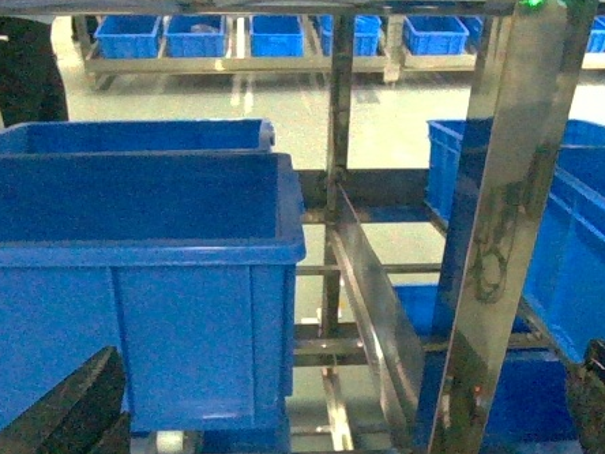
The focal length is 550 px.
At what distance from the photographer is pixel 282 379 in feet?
1.492

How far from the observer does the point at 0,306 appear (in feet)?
1.351

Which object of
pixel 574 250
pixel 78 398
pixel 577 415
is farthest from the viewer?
pixel 574 250

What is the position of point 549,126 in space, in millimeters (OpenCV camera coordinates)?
(122, -50, 272)

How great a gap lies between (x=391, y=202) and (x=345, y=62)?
11.90 inches

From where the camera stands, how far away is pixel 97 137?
0.997m

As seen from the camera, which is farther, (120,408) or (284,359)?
(284,359)

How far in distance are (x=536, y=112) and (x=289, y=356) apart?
27.5 centimetres

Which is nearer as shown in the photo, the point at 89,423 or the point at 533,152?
the point at 89,423

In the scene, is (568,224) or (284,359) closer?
(284,359)

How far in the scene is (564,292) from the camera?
1.805 feet

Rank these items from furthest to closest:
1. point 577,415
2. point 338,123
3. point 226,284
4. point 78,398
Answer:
point 338,123 → point 226,284 → point 577,415 → point 78,398

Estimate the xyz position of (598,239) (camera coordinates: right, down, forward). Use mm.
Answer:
(263, 11, 487)

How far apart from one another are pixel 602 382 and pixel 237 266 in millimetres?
325

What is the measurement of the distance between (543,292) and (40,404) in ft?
1.973

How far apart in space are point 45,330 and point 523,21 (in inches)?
15.18

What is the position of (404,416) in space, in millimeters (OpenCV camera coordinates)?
(99, 186, 538)

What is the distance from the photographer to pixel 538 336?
1.991 ft

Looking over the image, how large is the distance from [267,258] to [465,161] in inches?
6.15

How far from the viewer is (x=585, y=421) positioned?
0.325ft

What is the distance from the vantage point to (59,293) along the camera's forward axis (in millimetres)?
407

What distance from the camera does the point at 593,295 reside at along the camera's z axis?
0.500 metres

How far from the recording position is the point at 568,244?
54.2 centimetres
